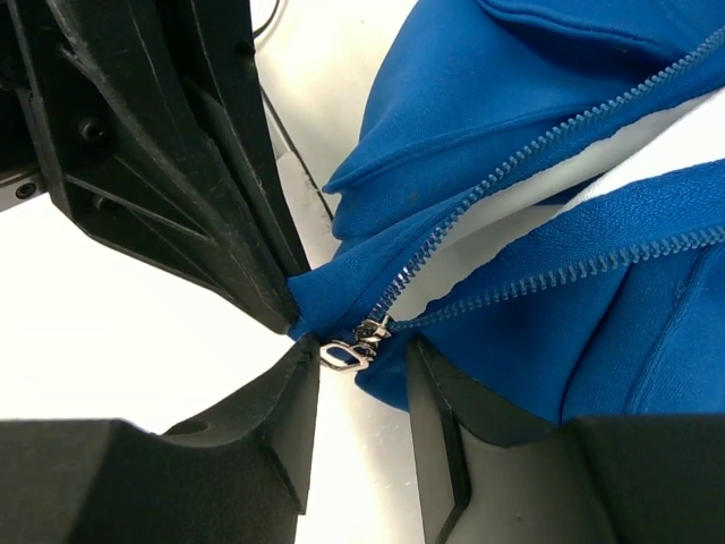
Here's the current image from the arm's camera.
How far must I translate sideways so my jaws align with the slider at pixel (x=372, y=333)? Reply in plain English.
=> It's 3 mm right.
